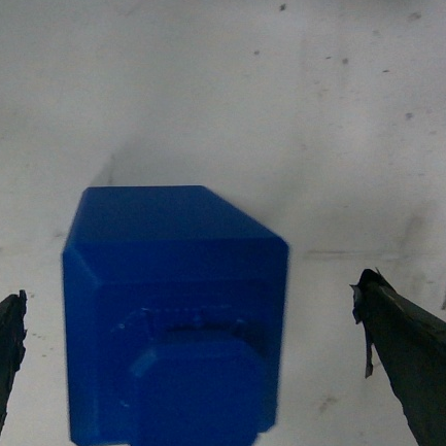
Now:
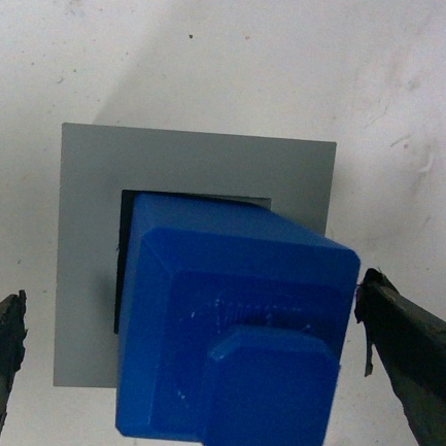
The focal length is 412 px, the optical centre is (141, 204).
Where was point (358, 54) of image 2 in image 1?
out of view
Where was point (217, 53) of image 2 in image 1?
out of view
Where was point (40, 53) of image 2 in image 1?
out of view
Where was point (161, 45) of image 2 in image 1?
out of view
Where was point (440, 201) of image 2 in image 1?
out of view
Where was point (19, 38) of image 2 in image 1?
out of view
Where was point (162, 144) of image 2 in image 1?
out of view
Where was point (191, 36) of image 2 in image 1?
out of view
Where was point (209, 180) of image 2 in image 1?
out of view
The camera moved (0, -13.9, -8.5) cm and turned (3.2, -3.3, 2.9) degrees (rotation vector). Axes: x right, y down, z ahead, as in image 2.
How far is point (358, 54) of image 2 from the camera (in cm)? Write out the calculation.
In image 1: out of view, so can't triangulate
Depth ≈ 20.2 cm
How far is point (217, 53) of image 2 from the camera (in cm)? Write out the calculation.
In image 1: out of view, so can't triangulate
Depth ≈ 19.7 cm
